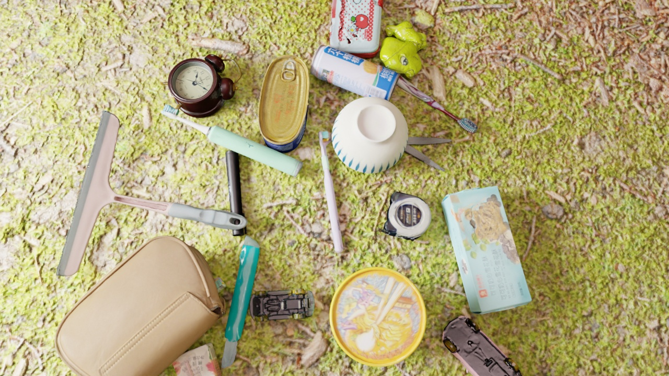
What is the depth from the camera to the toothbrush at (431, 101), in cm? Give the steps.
Opposite edges: (397, 79), (476, 130)
Actual size across the view ~ 15.1 cm
Size in pixels = sqrt((476 - 397)**2 + (130 - 79)**2) = 94 px
Focal length ~ 480 px
Distance from the camera = focal length * actual size / size in pixels = 480 * 15.1 / 94 = 77.1 cm
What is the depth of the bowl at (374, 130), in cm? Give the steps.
Opposite edges: (331, 135), (408, 135)
Actual size across the view ~ 11.5 cm
Size in pixels = 408 - 331 = 77 px
Distance from the camera = focal length * actual size / size in pixels = 480 * 11.5 / 77 = 71.7 cm
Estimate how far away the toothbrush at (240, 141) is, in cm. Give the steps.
Opposite edges: (162, 111), (299, 169)
Actual size across the view ~ 22.5 cm
Size in pixels = sqrt((299 - 162)**2 + (169 - 111)**2) = 149 px
Distance from the camera = focal length * actual size / size in pixels = 480 * 22.5 / 149 = 72.5 cm
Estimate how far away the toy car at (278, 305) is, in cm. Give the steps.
Opposite edges: (249, 306), (314, 303)
Actual size across the view ~ 9.2 cm
Size in pixels = sqrt((314 - 249)**2 + (306 - 303)**2) = 65 px
Distance from the camera = focal length * actual size / size in pixels = 480 * 9.2 / 65 = 67.9 cm
